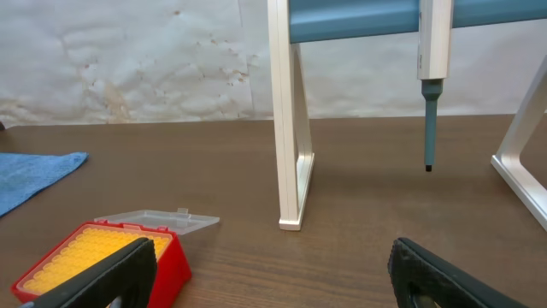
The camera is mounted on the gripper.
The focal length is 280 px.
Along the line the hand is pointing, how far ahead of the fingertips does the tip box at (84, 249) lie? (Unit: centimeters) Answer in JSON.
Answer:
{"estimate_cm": 12.5}
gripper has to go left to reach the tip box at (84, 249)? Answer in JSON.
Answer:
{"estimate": true}
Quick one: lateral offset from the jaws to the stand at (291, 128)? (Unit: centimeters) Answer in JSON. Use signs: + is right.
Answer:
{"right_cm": 1.7}
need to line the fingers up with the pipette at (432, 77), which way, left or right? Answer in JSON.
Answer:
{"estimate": "right"}
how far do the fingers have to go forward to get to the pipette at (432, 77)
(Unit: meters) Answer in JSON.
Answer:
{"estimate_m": 0.178}
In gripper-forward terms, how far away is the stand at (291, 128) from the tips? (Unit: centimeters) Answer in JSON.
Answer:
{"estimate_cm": 21.6}
